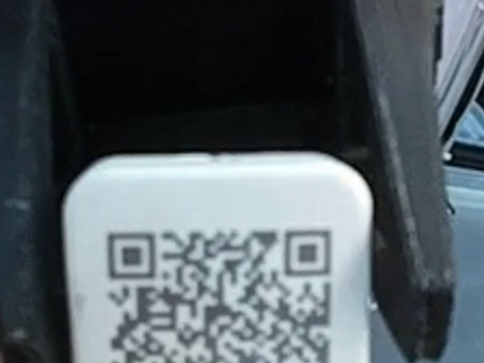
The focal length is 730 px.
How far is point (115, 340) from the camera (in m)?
0.079
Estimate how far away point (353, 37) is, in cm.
9.7
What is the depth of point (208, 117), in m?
0.147
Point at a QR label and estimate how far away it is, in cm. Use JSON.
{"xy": [221, 335], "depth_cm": 7.9}
